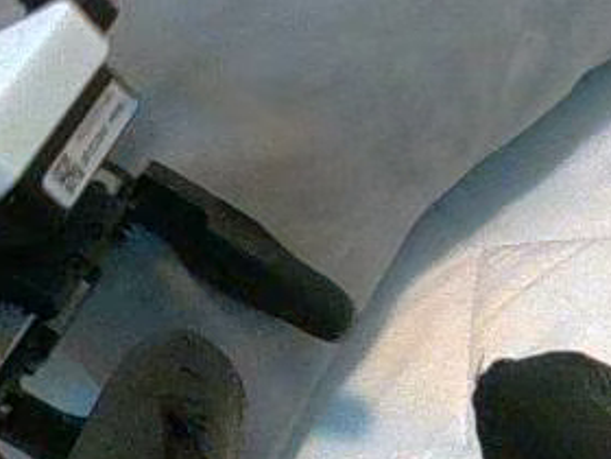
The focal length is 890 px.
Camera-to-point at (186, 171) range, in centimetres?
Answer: 28.8
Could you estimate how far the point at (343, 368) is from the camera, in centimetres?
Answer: 31.9
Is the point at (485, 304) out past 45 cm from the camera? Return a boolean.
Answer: false
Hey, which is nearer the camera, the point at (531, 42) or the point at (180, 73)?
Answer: point at (180, 73)
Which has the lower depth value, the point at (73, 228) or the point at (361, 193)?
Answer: point at (73, 228)
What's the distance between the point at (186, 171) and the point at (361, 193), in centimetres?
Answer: 6.8
